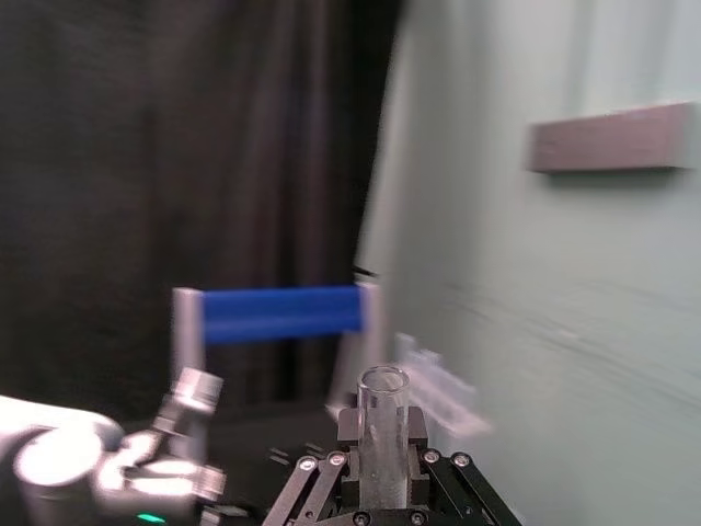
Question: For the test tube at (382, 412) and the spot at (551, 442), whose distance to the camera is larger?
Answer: The spot at (551, 442).

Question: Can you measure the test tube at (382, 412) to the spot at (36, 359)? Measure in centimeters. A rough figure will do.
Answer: 127 centimeters.

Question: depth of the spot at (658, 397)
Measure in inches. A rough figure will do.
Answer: 23 inches.

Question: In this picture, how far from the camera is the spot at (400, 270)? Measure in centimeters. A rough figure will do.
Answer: 103 centimeters.

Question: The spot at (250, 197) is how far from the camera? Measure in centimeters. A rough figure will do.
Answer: 108 centimeters.

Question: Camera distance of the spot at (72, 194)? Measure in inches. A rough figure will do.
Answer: 42 inches.

